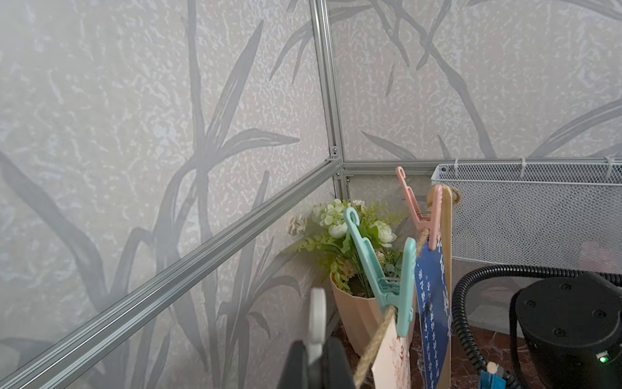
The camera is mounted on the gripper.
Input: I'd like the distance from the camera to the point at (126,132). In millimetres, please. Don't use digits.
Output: Three hundred ninety-four millimetres.
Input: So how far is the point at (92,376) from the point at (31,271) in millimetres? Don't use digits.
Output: One hundred forty-one millimetres.
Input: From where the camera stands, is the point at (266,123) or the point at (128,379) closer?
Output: The point at (128,379).
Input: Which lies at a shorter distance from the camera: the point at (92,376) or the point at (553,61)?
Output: The point at (92,376).
